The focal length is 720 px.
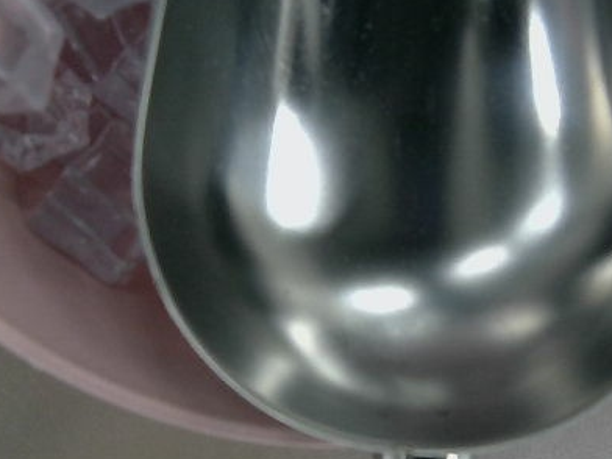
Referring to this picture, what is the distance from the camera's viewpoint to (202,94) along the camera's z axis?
12.4cm

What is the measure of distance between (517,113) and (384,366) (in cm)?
4.9

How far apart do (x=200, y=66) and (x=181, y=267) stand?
0.03 m

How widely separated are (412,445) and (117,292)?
0.242 feet

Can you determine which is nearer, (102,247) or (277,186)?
(277,186)

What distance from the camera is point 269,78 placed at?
0.12 meters

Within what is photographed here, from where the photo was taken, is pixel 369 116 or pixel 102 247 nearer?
pixel 369 116

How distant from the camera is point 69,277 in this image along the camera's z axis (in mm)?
148

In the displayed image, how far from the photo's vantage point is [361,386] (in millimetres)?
117

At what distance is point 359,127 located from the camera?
0.408ft

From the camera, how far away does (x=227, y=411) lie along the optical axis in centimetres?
13.5

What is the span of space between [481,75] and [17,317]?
89mm

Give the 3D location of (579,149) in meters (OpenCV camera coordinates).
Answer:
(0.047, -0.014, 0.123)

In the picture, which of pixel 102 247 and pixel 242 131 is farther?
pixel 102 247

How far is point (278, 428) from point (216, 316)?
0.097ft

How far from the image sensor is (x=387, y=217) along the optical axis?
0.12 m

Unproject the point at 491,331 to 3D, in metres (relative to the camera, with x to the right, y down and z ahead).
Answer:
(0.031, 0.017, 0.119)

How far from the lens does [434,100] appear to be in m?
0.12

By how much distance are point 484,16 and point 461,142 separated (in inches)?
0.84

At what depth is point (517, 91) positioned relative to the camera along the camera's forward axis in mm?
122

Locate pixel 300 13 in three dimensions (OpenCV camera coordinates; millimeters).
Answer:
(-1, -36, 122)
